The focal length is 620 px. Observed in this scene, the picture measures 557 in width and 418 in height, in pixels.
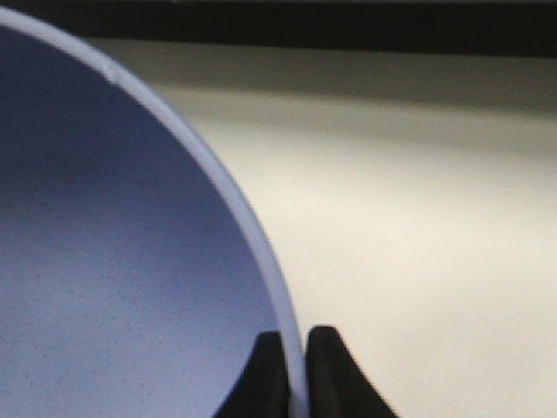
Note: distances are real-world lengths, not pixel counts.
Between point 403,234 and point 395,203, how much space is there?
1.8 cm

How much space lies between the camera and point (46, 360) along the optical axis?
0.497 feet

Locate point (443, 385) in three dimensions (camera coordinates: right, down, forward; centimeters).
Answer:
(9.5, 10.1, 35.3)

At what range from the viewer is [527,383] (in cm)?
33.0

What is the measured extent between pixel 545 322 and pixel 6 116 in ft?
0.924

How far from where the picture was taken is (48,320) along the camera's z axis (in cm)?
15.1

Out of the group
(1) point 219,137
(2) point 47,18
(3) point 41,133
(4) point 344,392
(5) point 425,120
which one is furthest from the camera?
(1) point 219,137

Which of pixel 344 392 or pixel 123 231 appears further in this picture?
pixel 123 231

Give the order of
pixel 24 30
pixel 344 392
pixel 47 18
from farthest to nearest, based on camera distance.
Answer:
pixel 47 18 > pixel 24 30 > pixel 344 392

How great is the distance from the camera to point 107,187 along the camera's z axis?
140 millimetres

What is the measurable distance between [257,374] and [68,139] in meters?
0.071

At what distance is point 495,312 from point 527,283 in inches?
0.94

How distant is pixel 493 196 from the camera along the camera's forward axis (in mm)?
322

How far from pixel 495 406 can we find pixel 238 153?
212mm

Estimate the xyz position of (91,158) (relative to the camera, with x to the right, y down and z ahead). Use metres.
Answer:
(-0.041, -0.011, 0.137)

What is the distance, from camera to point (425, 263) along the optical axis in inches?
13.61

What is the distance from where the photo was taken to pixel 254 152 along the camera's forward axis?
388mm

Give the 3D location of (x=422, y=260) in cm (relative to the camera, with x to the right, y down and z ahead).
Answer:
(8.1, 2.9, 34.6)

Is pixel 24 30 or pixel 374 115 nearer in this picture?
pixel 24 30

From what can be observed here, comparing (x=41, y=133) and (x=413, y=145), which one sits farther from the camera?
(x=413, y=145)

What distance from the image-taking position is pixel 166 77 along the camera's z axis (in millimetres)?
412

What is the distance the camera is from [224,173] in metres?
0.114

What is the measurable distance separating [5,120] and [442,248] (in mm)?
256
